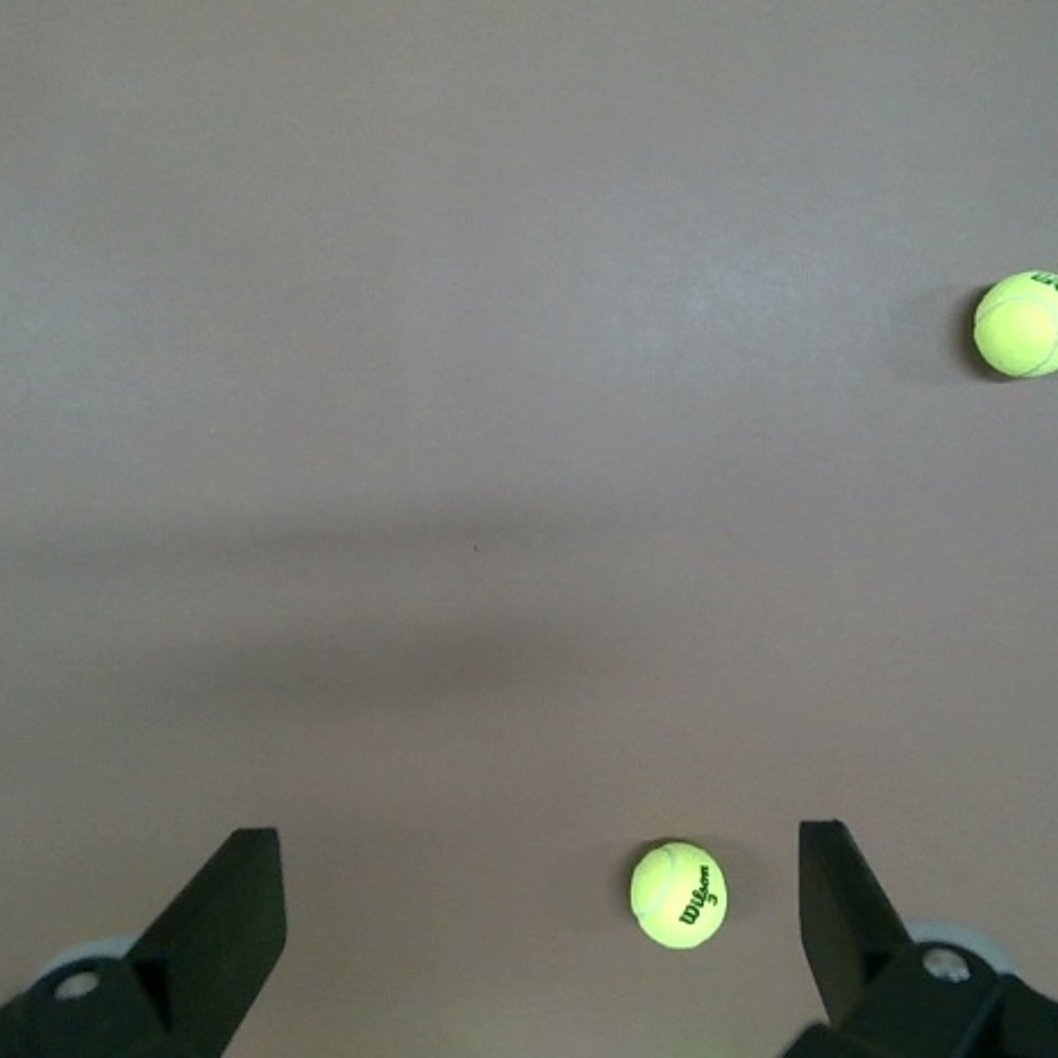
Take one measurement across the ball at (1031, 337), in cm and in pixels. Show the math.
Actual span ≈ 6.5 cm
Opposite edges: (1031, 271), (1031, 375)
Span in the image = 375 − 271 = 104 px
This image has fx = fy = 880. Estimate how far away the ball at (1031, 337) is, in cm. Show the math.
Depth = focal length × actual span ÷ span in the image = 880 × 6.5 ÷ 104 = 55.0 cm
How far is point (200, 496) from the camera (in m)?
0.60
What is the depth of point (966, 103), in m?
0.57
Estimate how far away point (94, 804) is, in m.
0.64
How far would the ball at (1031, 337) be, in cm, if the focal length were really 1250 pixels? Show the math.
Depth = focal length × actual span ÷ span in the image = 1250 × 6.5 ÷ 104 = 78.1 cm
